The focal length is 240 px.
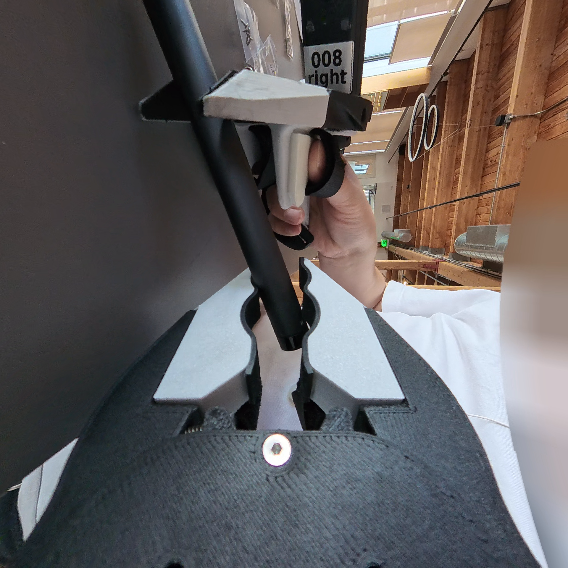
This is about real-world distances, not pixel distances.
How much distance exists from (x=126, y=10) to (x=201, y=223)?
0.282 feet

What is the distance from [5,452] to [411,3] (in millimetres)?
6126

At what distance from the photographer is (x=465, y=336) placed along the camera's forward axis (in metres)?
0.261

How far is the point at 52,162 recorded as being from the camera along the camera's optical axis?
7.0 cm

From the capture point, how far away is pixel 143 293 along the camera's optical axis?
103 millimetres

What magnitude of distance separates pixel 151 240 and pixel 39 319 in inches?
1.95

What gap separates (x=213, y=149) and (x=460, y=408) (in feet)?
0.380

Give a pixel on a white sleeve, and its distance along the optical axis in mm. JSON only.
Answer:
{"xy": [445, 353], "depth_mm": 251}

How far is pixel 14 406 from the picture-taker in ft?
0.207

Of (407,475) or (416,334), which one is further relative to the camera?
(416,334)

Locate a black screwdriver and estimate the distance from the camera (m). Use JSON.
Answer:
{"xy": [233, 172], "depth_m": 0.095}

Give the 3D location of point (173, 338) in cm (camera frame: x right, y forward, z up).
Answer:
(-3.8, 8.2, -1.9)

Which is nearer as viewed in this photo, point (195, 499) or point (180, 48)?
point (195, 499)

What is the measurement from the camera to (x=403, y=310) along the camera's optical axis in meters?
0.334

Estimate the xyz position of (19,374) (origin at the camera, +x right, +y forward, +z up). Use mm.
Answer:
(-71, 64, -24)

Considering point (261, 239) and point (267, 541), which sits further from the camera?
point (261, 239)

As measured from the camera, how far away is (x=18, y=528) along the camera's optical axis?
0.061m

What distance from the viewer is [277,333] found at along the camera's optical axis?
11.6 cm

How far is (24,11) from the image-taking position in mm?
62
